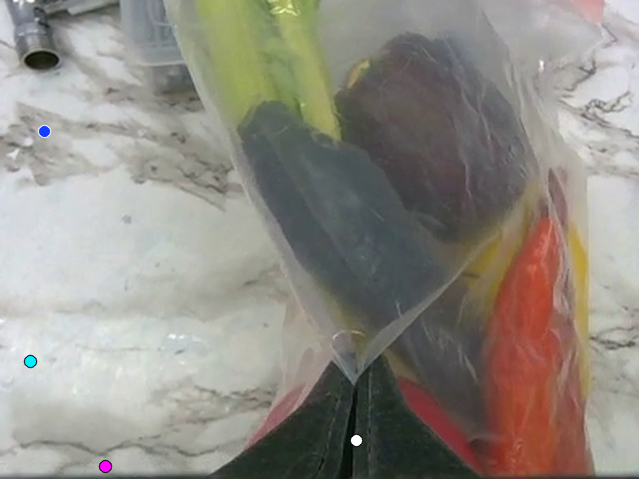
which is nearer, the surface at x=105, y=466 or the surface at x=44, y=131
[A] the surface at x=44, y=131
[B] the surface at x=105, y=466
B
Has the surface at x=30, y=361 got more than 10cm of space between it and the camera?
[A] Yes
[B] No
A
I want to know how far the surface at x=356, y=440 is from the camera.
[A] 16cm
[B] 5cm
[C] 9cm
C
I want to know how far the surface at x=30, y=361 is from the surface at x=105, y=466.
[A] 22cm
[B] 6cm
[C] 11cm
B
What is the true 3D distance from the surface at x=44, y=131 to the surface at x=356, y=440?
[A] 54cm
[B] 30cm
B
